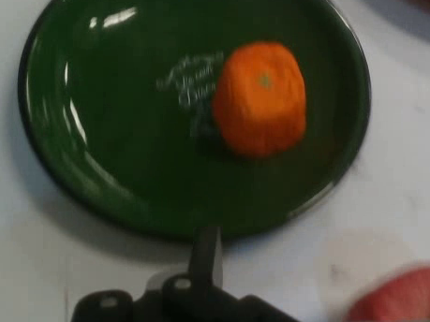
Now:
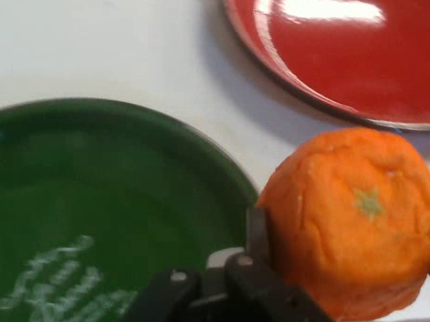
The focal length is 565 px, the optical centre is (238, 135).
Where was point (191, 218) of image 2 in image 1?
[303, 51]
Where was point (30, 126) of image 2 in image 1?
out of view
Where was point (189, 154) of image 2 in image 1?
[308, 3]
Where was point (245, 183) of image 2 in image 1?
[350, 29]
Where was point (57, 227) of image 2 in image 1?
[202, 42]
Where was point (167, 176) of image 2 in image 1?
[288, 18]
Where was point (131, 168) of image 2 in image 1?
[261, 8]
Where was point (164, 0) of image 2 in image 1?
out of view
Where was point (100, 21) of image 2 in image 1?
out of view
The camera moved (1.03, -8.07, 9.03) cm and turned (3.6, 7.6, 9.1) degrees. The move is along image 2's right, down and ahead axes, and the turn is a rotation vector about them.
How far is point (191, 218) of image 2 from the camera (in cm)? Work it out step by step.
In image 1: (303, 51)
Lens distortion: small
With the camera's turn undone = (303, 51) rotated by (-3.6, -7.6, -9.1) degrees = (217, 84)
Shift in y = 84 - 218 = -134 px
Pixels from centre = 84 - 135 = -51 px
Depth = (focal length * move down - pixels from centre * move ahead) / shift = (565 * (-8.07) - (-51) * 9.03) / (-134) = (-4559.55 - (-460.53)) / (-134) = -4099.02 / (-134) = 30.6 cm
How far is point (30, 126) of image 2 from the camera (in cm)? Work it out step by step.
In image 1: out of view, so can't triangulate
Depth ~ 31.2 cm
